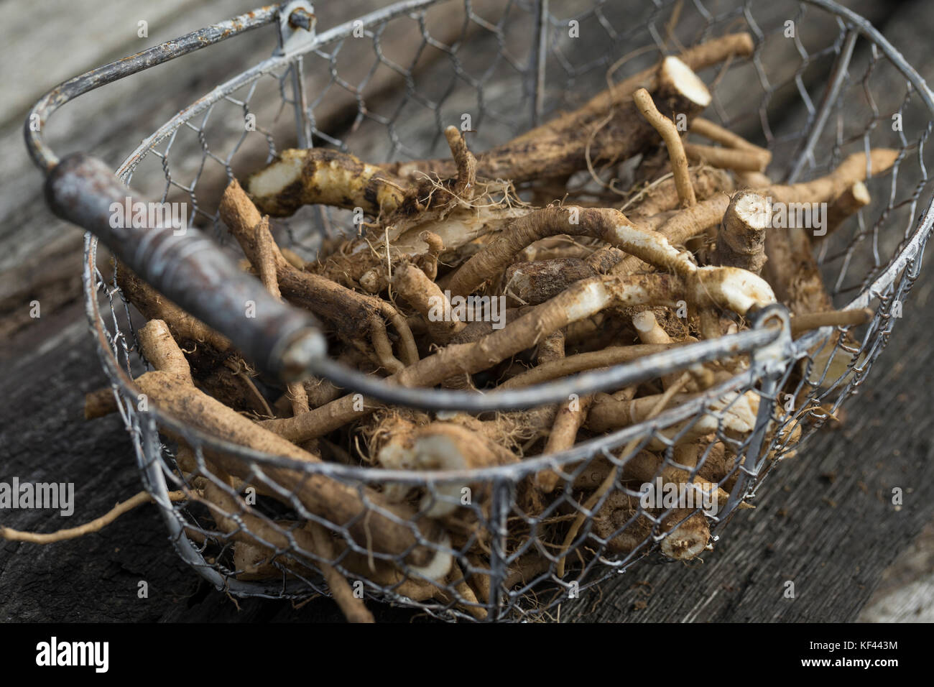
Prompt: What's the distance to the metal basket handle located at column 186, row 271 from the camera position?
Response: 366mm

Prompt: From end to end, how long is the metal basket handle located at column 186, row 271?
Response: 92mm

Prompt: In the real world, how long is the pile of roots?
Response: 290mm

